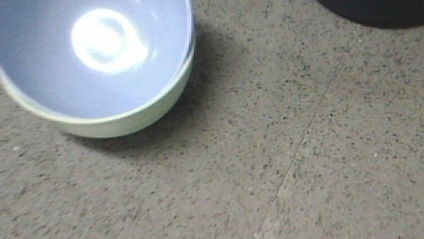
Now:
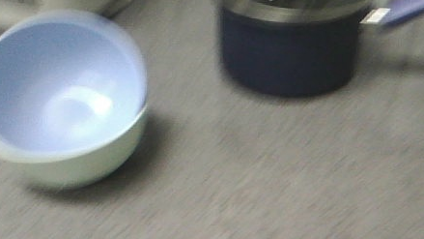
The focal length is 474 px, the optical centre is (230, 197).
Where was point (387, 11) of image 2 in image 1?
out of view
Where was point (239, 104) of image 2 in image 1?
[316, 23]
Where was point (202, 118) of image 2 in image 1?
[268, 40]
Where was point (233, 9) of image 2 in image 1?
out of view
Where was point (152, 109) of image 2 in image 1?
[208, 17]
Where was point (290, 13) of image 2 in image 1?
out of view
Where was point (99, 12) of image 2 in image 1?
out of view
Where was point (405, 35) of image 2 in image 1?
out of view
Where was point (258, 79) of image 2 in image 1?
out of view
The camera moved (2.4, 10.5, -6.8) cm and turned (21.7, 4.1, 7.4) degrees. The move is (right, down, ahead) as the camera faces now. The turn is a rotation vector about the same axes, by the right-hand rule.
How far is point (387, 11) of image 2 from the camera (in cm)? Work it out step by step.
Same point in image 1: out of view, so can't triangulate
Estimated depth ≈ 48.1 cm
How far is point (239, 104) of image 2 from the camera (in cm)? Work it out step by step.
Same point in image 1: (316, 23)
Lens distortion: small
With the camera's turn undone = (316, 23) rotated by (-21.7, -4.1, -7.4) degrees = (267, 203)
Parallax in y = 203 - 104 = 99 px
Pixels from centre = 203 - 197 = 6 px
Depth = (focal length × move down - pixels from centre × move ahead) / parallax = (474 × 10.5 - 6 × (-6.8)) / 99 = (4977 - (-40.8)) / 99 = 5017.8 / 99 = 50.7 cm
